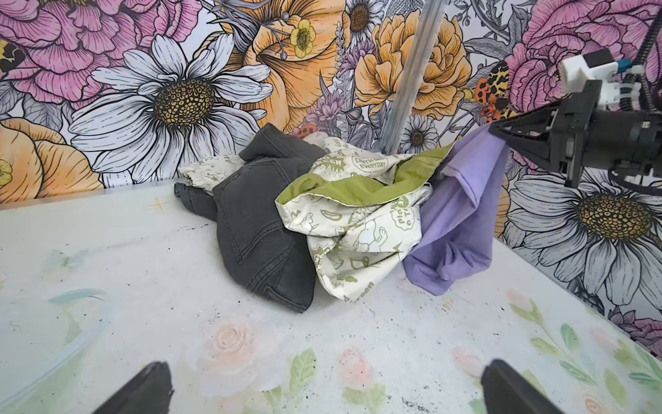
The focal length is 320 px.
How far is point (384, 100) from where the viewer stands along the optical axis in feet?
2.850

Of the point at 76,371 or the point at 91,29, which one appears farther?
the point at 91,29

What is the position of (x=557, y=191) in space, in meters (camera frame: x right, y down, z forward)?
(0.458, -0.029, 0.654)

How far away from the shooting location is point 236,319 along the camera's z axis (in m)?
0.403

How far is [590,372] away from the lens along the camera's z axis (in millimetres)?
469

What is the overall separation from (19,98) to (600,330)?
93.6 cm

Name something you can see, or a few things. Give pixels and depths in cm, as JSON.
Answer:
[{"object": "cream printed cloth", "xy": [358, 229], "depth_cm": 39.3}, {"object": "dark grey garment", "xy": [258, 229], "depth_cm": 41.9}]

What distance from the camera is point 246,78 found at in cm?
60.5

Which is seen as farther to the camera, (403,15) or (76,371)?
(403,15)

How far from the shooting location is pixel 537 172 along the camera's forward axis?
676 mm

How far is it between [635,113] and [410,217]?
0.238 m

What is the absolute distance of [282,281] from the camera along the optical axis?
0.412 meters

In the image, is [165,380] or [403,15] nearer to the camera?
[165,380]

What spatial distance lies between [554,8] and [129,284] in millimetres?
816

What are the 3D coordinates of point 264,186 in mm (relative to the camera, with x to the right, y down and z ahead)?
(-91, -27, 438)

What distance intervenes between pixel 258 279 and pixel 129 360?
0.153 m

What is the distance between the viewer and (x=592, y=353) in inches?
19.63

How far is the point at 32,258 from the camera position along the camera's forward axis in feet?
1.331
